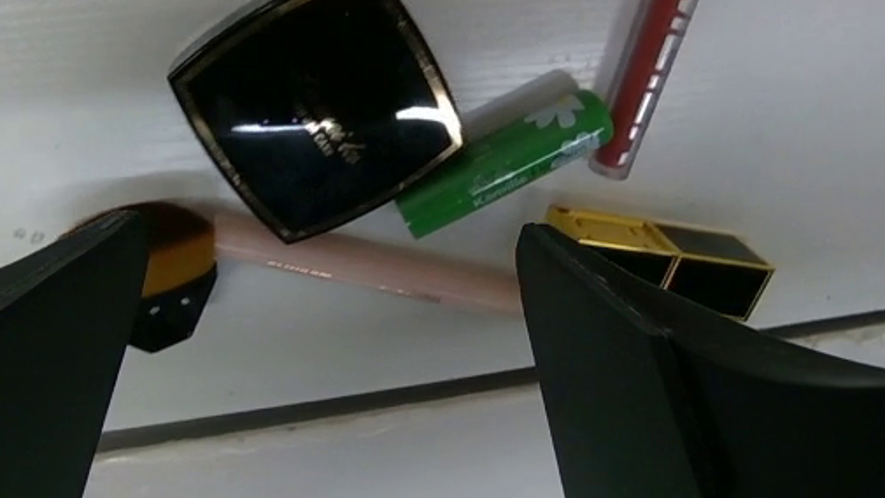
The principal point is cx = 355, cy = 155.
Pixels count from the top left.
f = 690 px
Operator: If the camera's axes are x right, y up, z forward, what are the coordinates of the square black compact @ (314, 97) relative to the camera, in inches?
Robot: -0.4, 0.6, 7.2
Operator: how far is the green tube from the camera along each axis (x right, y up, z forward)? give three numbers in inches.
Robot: 2.4, 0.3, 7.9
